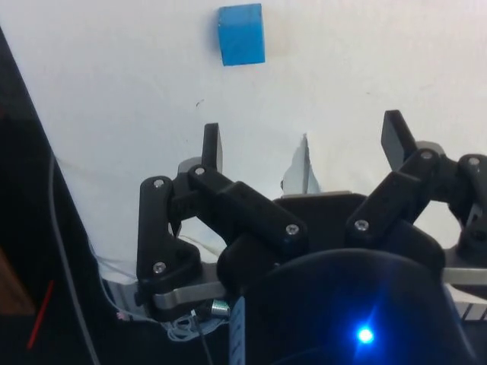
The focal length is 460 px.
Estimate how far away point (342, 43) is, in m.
0.567
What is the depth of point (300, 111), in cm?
63.7
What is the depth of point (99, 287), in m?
1.136
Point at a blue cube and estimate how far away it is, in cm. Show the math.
Position in the image: (240, 26)
Edges: (218, 36), (262, 33)
Size in pixels = sqrt((262 - 218)^2 + (36 - 33)^2) = 44 px
Real size ≈ 4.8 cm
Depth = focal length * real size / size in pixels = 460 * 4.8 / 44 = 50.2 cm
